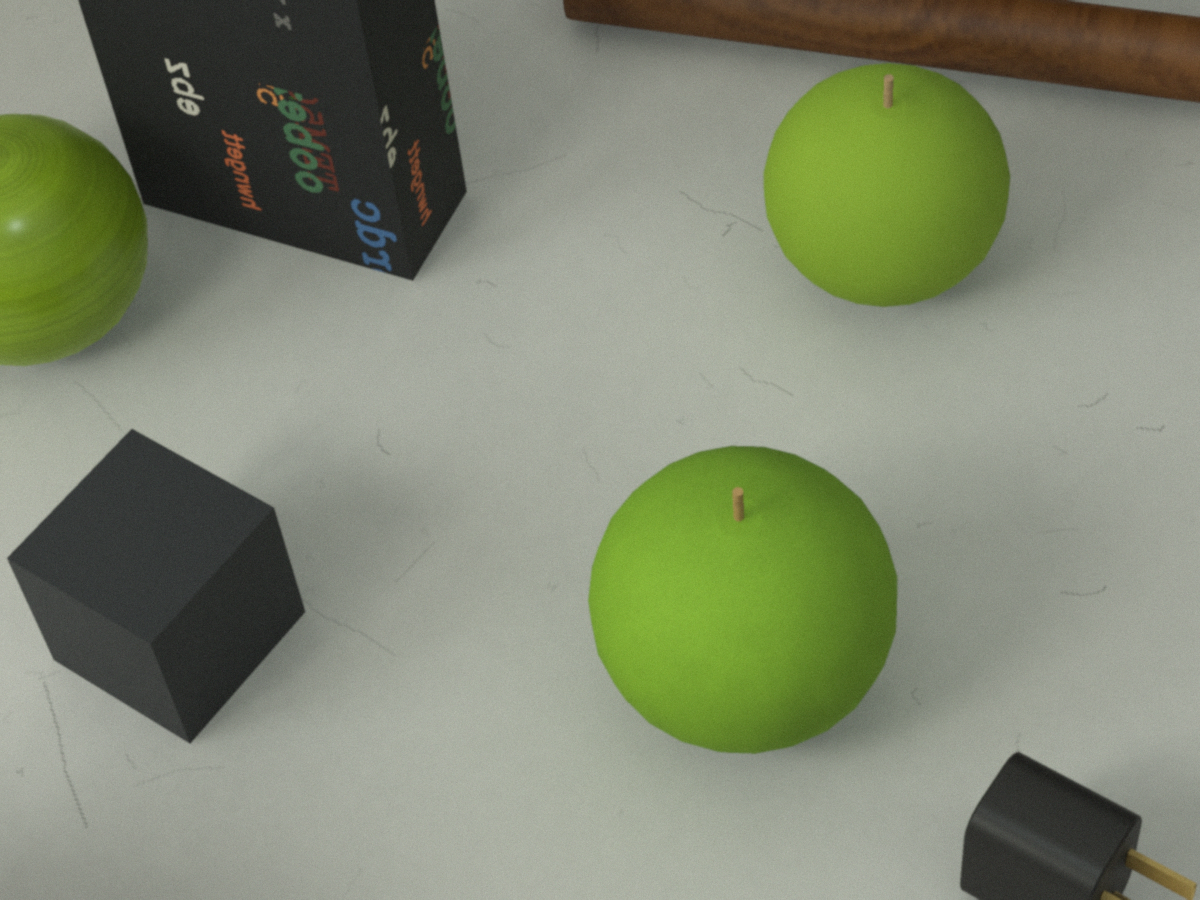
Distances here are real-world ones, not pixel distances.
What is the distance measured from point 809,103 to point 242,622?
0.208m

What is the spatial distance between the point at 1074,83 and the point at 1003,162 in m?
0.079

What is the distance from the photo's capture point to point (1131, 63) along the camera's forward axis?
2.422 ft

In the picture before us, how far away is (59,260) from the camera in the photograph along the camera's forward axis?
679 mm

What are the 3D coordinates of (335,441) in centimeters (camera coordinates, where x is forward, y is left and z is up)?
(69.9, 7.3, 0.2)

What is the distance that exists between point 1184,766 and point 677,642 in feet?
0.442

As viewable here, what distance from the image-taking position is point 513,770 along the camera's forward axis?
63.2cm

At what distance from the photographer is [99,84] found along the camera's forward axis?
0.792 metres

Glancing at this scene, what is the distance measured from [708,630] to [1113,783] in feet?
0.376

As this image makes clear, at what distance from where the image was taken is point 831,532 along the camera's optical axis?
0.591m

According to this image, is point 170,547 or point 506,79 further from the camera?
point 506,79

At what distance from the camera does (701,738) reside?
1.969ft

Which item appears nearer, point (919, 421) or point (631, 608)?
point (631, 608)

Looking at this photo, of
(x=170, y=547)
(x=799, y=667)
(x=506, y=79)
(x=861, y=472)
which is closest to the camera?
(x=799, y=667)

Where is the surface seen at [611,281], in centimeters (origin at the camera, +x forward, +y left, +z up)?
(72.7, -0.3, 4.9)

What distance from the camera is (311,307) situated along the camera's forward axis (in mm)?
730

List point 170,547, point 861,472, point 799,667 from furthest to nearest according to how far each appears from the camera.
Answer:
1. point 861,472
2. point 170,547
3. point 799,667

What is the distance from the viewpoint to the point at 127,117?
72.6cm

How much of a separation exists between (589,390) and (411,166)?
0.264ft

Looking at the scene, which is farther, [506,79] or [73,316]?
[506,79]

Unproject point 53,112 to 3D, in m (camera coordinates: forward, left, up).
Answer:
(0.786, 0.171, 0.105)

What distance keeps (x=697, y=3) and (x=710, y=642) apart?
0.258 metres

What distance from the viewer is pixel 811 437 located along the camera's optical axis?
688 millimetres
